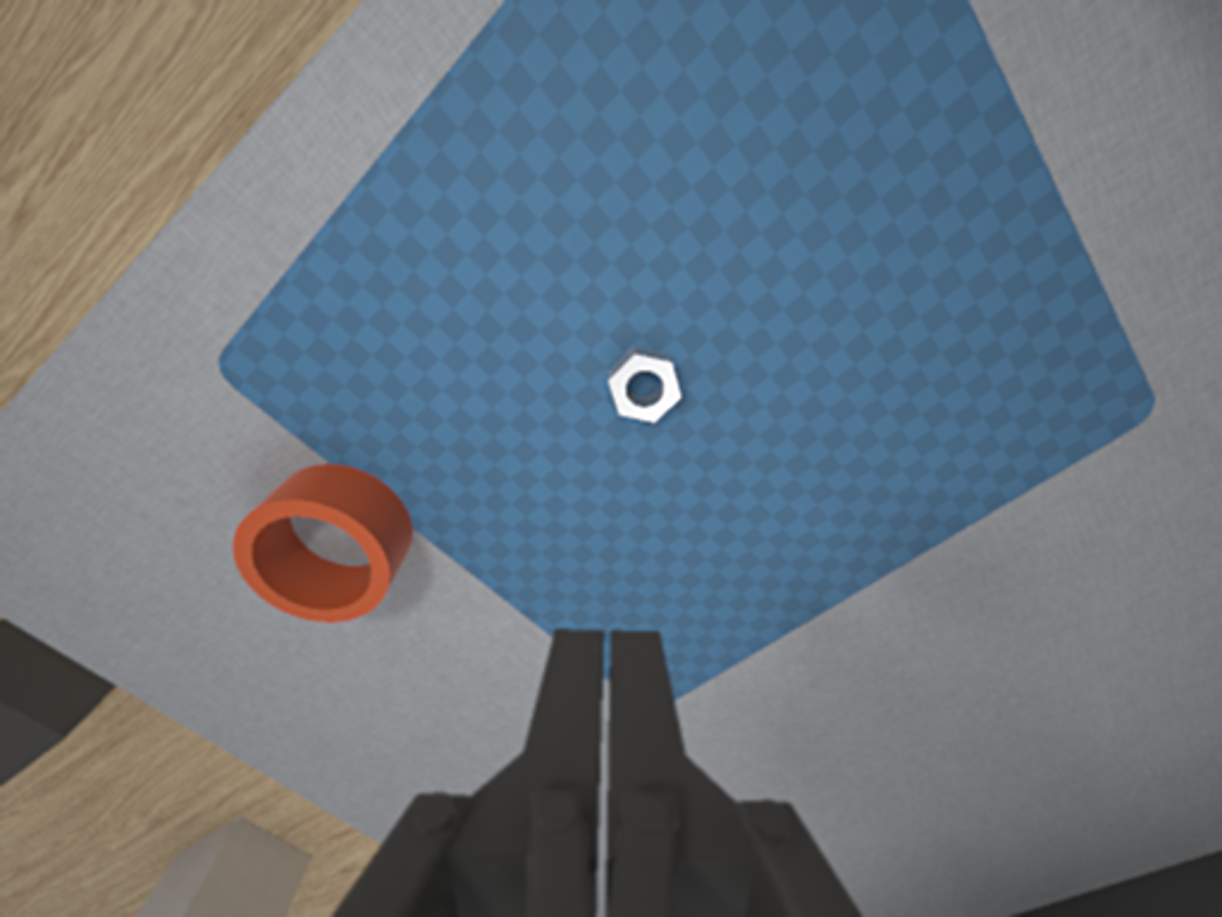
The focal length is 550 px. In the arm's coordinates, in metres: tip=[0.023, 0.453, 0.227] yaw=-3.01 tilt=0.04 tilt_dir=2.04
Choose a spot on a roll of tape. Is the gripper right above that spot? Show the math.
Roll of tape: at (311, 574)
Where the gripper would land: (608, 330)
Error right in the picture ≈ -0.211 m
Error up in the picture ≈ -0.177 m
Picture right, in the arm's axes = (cos(yaw), sin(yaw)) = (cos(-3.01), sin(-3.01)) = (-0.991, -0.131)
Picture up, in the arm's axes = (-sin(yaw), cos(yaw)) = (0.131, -0.991)
Move = error right * picture right + error up * picture up = -0.211 * (-0.991, -0.131) + (-0.177) * (0.131, -0.991) = (0.186, 0.203) m
Target = tip + move = (0.023, 0.453) + (0.186, 0.203) = (0.209, 0.656) m
Length of the move = sqrt(0.186^2 + 0.203^2) = 0.275 m
Lined up (within 0.02 m)? 0.275 >= 0.02, so no
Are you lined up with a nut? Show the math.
Nut: at (643, 402)
Where the gripper would land: (608, 330)
Error right in the picture ≈ 0.023 m
Error up in the picture ≈ -0.042 m
Picture right, in the arm's axes = (cos(yaw), sin(yaw)) = (cos(-3.01), sin(-3.01)) = (-0.991, -0.131)
Picture up, in the arm's axes = (-sin(yaw), cos(yaw)) = (0.131, -0.991)
Move = error right * picture right + error up * picture up = 0.023 * (-0.991, -0.131) + (-0.042) * (0.131, -0.991) = (-0.028, 0.039) m
Target = tip + move = (0.023, 0.453) + (-0.028, 0.039) = (-0.005, 0.492) m
Length of the move = sqrt((-0.028)^2 + 0.039^2) = 0.048 m
Lined up (within 0.02 m)? 0.048 >= 0.02, so no
